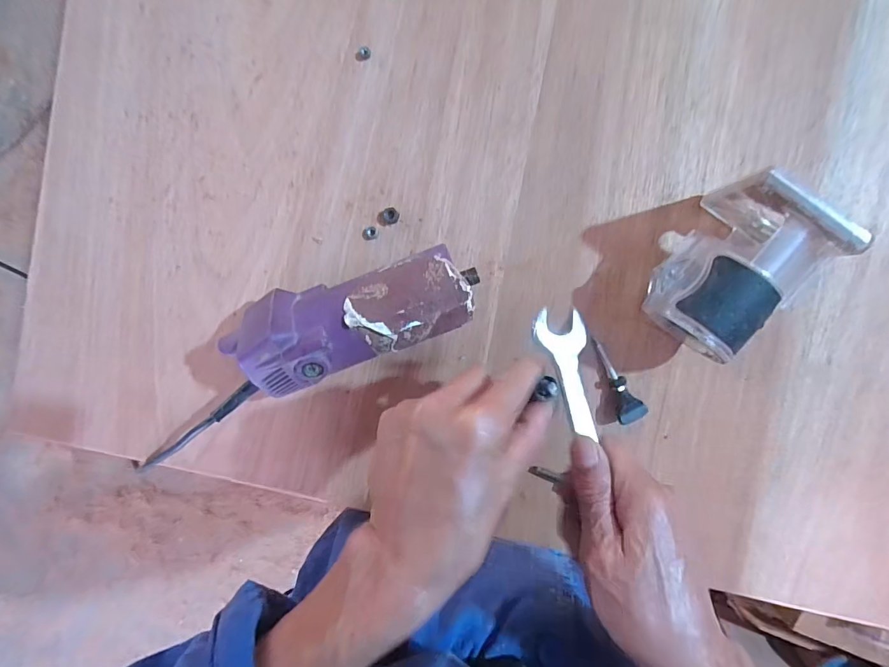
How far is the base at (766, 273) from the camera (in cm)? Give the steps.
Endpoints: (658, 327), (818, 198)
Real size ≈ 14.8 cm
Size in pixels = √((818 − 658)² + (327 − 198)²) = 206 px
Focal length ≈ 440 px
Distance = focal length × real size / size in pixels = 440 × 14.8 / 206 = 31.6 cm
